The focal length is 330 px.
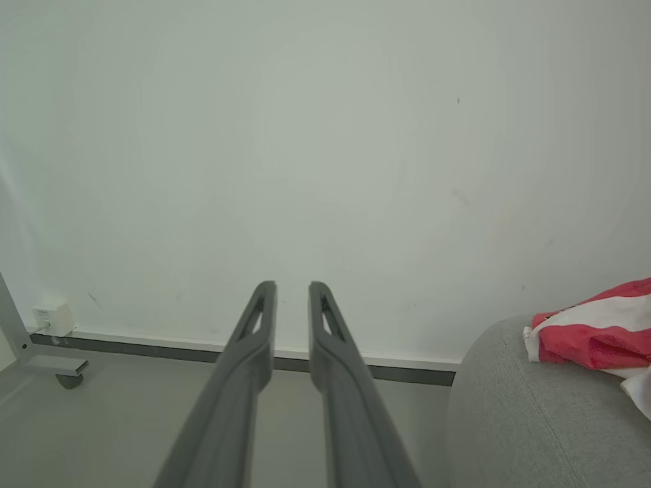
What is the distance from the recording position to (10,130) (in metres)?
0.703

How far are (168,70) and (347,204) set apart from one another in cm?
41.7

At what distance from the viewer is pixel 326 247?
688 mm

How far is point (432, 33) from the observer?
54.2 centimetres

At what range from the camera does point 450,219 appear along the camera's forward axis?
0.634 m

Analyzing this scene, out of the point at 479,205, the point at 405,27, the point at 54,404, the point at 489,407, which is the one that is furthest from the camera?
the point at 54,404

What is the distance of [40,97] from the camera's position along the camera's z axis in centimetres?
66.6

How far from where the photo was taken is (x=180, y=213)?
71.0 centimetres

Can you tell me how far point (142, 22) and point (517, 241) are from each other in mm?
788

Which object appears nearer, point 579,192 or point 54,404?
point 579,192

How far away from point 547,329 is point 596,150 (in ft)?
1.296

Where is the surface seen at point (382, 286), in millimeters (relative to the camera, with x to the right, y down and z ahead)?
(118, 89, 700)

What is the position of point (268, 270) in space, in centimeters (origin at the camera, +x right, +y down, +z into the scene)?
(-12.9, 5.9, 72.7)

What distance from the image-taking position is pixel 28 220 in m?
0.780

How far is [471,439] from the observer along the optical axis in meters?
0.372

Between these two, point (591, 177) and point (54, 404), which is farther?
point (54, 404)

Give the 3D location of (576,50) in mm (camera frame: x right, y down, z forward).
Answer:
(368, -284, 522)

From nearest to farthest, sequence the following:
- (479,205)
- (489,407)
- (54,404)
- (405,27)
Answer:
(489,407), (405,27), (479,205), (54,404)

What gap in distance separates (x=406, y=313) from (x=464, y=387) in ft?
0.923

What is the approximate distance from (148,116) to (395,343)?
70.6 cm

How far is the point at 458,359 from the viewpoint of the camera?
0.733 meters

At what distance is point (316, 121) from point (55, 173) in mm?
622
